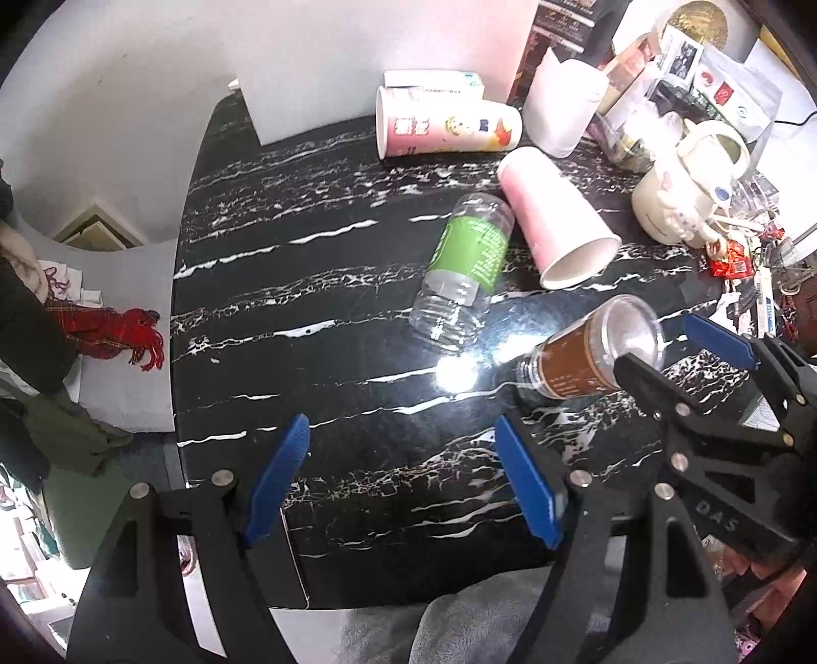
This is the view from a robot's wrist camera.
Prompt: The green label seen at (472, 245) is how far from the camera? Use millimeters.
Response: About 239 millimeters

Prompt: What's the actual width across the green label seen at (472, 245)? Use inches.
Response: About 2.1 inches

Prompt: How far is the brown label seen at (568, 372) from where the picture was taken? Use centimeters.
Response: About 19.8 centimeters

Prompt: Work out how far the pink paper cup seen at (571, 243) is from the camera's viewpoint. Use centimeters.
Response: About 22.2 centimeters

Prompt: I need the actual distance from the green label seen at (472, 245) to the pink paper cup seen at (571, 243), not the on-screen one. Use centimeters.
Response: About 8.3 centimeters

